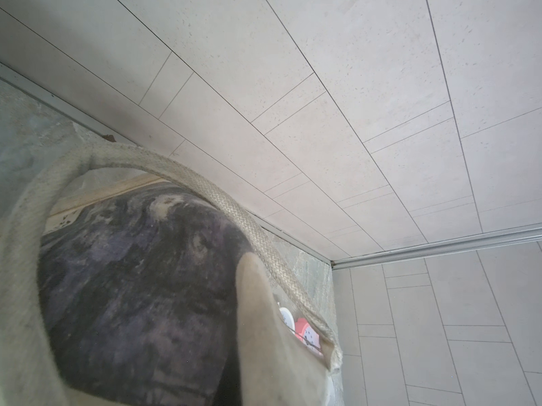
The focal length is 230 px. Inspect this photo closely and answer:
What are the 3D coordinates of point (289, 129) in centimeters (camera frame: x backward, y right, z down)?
(-42.3, 3.1, -12.4)

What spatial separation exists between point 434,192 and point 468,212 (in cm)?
15.0

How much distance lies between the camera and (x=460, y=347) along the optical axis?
0.665 meters

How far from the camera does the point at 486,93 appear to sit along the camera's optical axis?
0.371 meters

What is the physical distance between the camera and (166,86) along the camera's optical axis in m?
0.354

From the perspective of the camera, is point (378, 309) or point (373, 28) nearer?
point (373, 28)

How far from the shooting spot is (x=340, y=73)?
1.135 ft

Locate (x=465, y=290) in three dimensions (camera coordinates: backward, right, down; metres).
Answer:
(-0.706, 0.556, 0.237)

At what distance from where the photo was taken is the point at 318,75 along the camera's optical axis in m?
0.348

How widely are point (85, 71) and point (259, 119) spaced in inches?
11.06

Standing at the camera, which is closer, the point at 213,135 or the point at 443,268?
the point at 213,135

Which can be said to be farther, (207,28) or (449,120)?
(449,120)

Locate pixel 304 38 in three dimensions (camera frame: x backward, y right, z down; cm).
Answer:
(-31.0, 4.2, -20.2)

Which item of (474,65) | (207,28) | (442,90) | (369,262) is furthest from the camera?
(369,262)

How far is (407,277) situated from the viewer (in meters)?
0.801

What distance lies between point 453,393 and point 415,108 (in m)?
0.715

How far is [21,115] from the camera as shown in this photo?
299 millimetres

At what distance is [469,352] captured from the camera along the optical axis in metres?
0.653

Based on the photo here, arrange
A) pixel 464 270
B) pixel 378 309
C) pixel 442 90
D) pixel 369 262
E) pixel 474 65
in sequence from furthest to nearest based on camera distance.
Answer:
pixel 369 262 → pixel 378 309 → pixel 464 270 → pixel 442 90 → pixel 474 65

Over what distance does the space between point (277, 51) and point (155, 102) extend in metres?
0.214

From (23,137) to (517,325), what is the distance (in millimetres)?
1093

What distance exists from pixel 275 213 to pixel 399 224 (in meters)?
0.358

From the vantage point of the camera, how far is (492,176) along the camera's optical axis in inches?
20.24
